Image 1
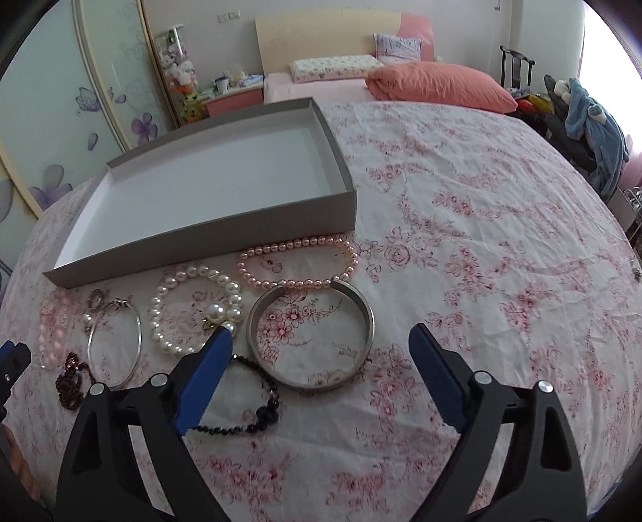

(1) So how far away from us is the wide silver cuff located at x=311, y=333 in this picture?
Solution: 5.1 inches.
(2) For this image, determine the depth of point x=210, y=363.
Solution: 3.4 inches.
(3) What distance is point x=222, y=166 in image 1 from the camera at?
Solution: 9.2 inches.
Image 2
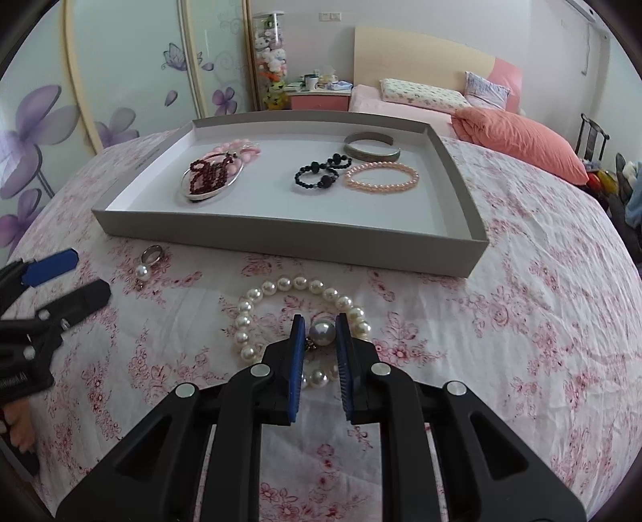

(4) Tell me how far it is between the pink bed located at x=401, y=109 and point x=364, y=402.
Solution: 62.8 inches.
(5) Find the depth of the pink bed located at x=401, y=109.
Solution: 49.0 inches.
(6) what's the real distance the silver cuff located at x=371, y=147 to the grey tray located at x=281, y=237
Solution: 7.1 inches.
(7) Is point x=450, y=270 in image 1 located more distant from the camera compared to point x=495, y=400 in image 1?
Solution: Yes.
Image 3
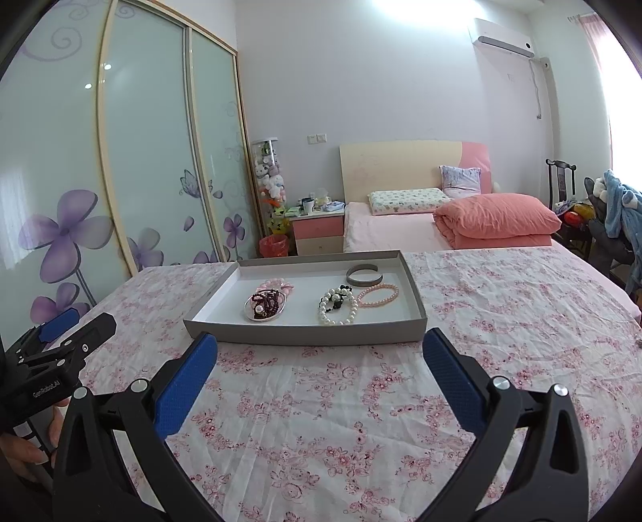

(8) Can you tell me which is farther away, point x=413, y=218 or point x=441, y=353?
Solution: Point x=413, y=218.
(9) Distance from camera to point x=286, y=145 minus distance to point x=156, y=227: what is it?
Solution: 41.6 inches.
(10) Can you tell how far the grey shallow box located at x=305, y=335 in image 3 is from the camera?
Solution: 11.0 inches.
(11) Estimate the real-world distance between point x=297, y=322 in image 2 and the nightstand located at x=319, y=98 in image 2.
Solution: 74.3 inches.
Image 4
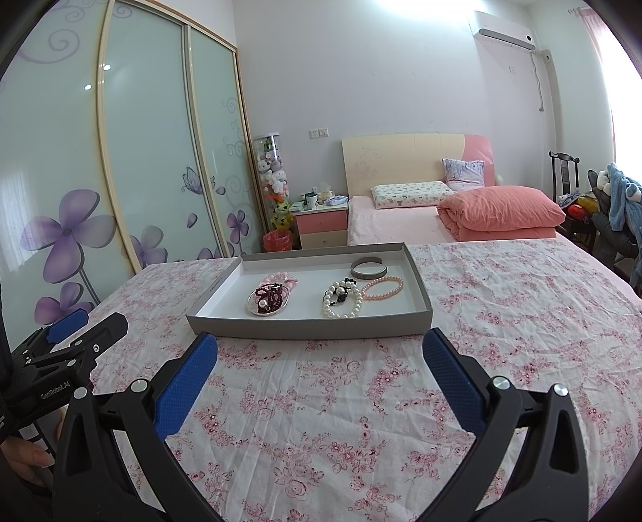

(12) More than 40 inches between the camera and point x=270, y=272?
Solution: No.
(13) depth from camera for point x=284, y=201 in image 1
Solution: 7.5 inches.
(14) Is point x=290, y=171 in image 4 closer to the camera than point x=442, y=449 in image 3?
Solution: No.
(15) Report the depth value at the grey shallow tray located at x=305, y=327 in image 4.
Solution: 10.9 inches.
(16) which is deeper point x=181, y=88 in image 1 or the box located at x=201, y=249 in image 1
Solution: Point x=181, y=88 in image 1.
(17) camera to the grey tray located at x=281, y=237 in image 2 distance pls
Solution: 5.6 inches.
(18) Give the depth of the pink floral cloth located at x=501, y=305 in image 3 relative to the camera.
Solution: 11.5 inches.
